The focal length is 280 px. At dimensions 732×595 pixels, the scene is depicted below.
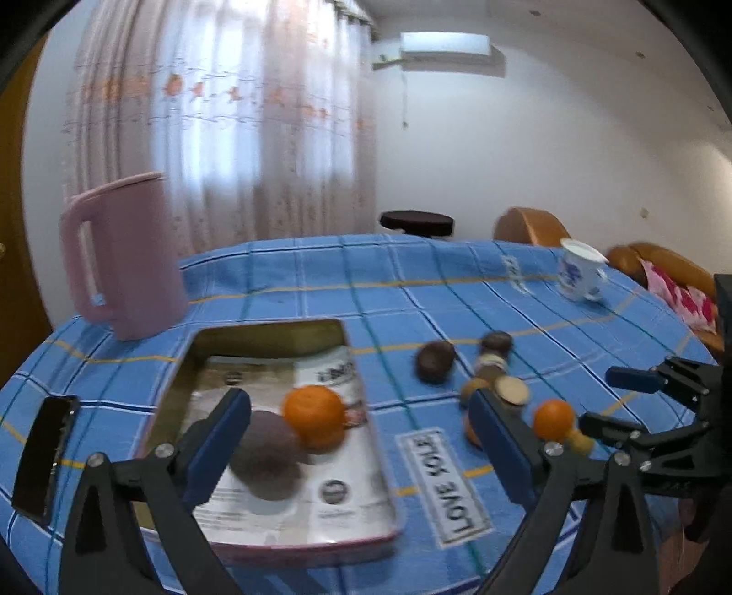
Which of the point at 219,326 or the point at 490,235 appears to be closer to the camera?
the point at 219,326

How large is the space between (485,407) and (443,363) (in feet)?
0.511

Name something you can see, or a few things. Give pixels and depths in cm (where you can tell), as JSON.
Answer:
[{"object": "pink rectangular tin box", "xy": [275, 545]}, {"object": "dark brown fruit", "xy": [268, 458], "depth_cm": 13.6}, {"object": "dark phone", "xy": [46, 456]}, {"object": "pink jug", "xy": [124, 256], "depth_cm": 25.4}]

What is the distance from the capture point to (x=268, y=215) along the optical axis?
52.84 inches

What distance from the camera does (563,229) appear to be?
1190mm

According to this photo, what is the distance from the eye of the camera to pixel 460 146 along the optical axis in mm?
2084

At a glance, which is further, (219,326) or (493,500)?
(219,326)

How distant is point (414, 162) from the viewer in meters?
2.299

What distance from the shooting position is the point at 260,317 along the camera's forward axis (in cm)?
35.4

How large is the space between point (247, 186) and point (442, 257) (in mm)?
1109

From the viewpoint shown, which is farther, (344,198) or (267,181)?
(344,198)

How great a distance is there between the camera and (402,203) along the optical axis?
2500mm

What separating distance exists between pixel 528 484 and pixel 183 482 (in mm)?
94

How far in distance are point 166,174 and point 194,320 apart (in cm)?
80.8

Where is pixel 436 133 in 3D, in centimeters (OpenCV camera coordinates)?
(71.4, -163.4, 210.5)

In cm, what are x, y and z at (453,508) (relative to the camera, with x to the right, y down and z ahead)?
(6.1, 12.5, 14.0)

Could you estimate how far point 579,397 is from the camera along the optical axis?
21.3 centimetres

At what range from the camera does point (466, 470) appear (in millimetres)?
165
